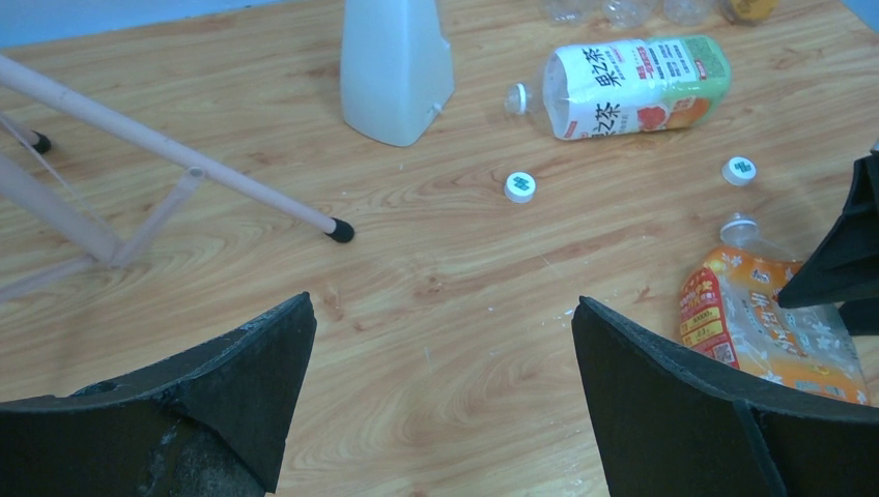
> If someone who confuses left with right were asked to point at the object on the left here, which would they point at, the white cap at (520, 186) or the stand leg at (86, 109)?
the white cap
> If the white cap at (520, 186) were pushed toward the right edge of the photo, would it get horizontally farther from the stand leg at (86, 109)?
yes
> If you pan a magnifier upward starting at the photo's bottom edge, which of the white cap at (520, 186) or the stand leg at (86, 109) does it pass over first?
the white cap
> Moving straight from the camera at a steady speed, which of the stand leg at (86, 109) or the white cap at (520, 186) would be reached sooner?
the stand leg
